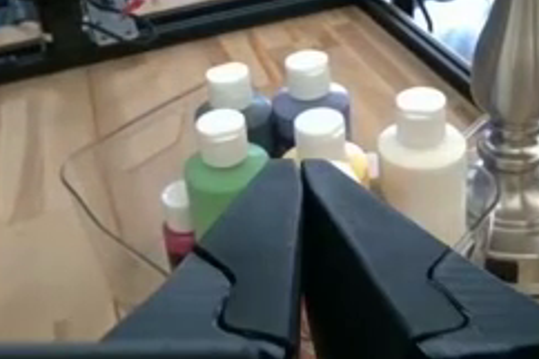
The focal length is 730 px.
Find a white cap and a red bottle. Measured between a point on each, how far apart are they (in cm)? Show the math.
White cap: at (219, 123), depth ≈ 39.7 cm
Red bottle: at (174, 235), depth ≈ 45.7 cm
Gap across the image ≈ 8.0 cm
Depth gap = 45.7 − 39.7 = 6.0 cm
Total distance = √(gap across the image² + depth gap²) = √(8.0² + 6.0²) = 10.0 cm
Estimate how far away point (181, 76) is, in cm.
81.9
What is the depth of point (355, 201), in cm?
8.9
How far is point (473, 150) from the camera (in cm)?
56.0
